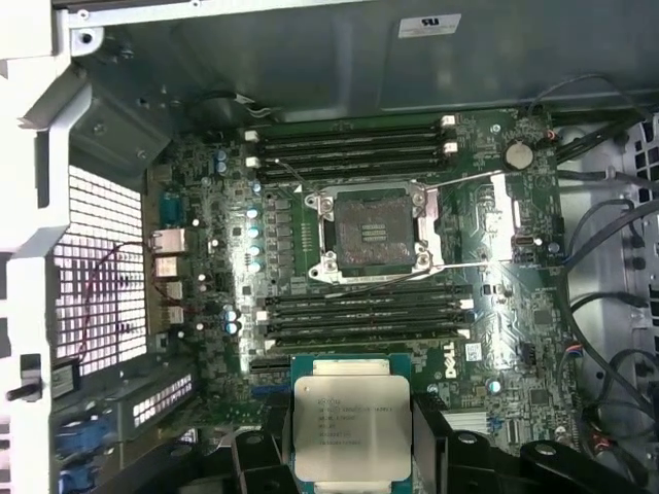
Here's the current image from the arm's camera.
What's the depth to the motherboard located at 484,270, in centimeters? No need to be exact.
31cm.

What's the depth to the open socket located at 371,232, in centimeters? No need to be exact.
31cm.

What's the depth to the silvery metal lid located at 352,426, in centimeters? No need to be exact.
14cm.

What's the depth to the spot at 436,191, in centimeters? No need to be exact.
30cm.

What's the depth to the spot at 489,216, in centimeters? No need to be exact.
31cm.

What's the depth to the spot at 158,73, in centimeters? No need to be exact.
23cm.

